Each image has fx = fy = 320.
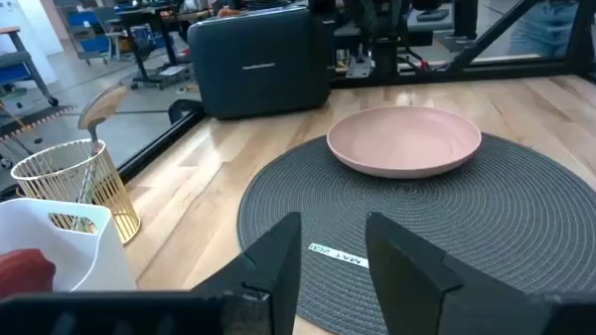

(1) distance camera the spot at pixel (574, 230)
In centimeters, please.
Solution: about 27.4 centimetres
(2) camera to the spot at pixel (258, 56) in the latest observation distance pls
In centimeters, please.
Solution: about 55.3 centimetres
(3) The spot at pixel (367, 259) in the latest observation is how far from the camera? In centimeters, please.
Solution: about 28.0 centimetres
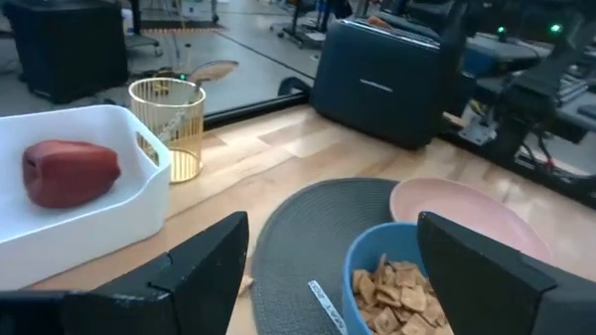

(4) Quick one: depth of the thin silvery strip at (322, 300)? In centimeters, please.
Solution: about 29.1 centimetres
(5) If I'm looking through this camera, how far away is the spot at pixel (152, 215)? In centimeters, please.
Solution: about 30.0 centimetres
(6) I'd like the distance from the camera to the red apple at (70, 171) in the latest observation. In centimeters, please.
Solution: about 29.5 centimetres
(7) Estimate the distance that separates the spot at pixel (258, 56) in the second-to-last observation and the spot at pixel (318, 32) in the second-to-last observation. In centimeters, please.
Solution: about 11.0 centimetres
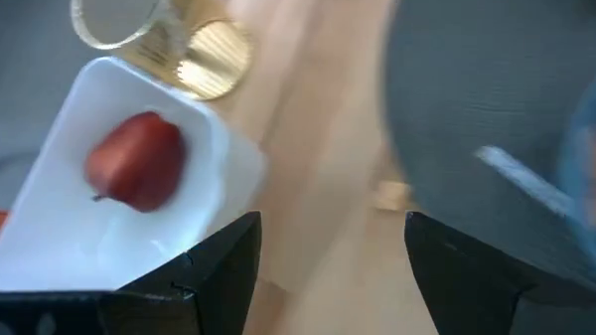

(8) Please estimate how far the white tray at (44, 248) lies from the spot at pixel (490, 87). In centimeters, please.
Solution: about 36.4 centimetres
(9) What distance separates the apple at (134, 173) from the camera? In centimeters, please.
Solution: about 23.5 centimetres
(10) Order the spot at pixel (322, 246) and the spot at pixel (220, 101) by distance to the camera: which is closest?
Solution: the spot at pixel (322, 246)
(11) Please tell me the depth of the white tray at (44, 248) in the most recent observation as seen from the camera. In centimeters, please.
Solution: about 26.7 centimetres
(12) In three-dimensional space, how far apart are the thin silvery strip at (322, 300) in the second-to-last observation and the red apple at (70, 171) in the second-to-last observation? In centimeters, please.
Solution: about 25.8 centimetres
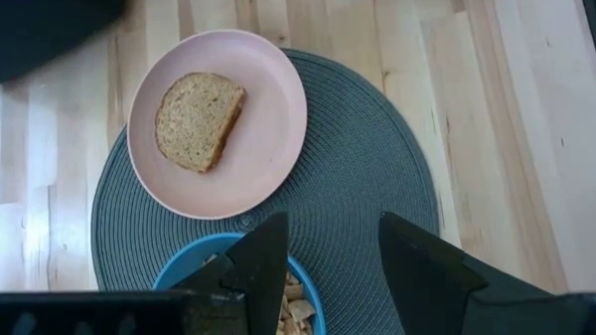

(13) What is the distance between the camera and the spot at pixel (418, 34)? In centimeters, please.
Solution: about 31.8 centimetres
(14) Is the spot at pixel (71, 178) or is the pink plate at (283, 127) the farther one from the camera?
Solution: the spot at pixel (71, 178)
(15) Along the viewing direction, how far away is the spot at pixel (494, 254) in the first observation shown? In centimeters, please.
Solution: about 26.5 centimetres
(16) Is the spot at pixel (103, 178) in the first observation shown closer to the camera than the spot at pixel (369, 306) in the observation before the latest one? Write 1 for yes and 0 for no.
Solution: 0
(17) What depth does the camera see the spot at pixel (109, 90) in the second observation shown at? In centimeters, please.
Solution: about 229.4 centimetres
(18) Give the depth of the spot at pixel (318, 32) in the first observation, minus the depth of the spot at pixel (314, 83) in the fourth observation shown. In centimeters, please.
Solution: 21.9 centimetres
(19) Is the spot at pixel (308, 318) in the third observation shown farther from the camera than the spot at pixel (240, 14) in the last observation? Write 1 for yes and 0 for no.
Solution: 0
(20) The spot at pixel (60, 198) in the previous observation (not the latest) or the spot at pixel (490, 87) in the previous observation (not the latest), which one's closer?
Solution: the spot at pixel (490, 87) in the previous observation (not the latest)
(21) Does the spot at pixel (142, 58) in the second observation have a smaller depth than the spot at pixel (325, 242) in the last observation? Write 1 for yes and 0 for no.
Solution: 0
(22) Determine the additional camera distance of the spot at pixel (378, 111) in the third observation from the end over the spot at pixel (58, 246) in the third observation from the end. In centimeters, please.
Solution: about 31.3 centimetres
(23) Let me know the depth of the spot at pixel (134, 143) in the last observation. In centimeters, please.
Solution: about 34.1 centimetres
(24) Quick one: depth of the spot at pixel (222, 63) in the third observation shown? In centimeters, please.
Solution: about 28.8 centimetres
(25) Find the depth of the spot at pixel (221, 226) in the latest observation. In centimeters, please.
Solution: about 33.6 centimetres
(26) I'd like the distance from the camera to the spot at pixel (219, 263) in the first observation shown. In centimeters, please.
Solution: about 30.2 centimetres
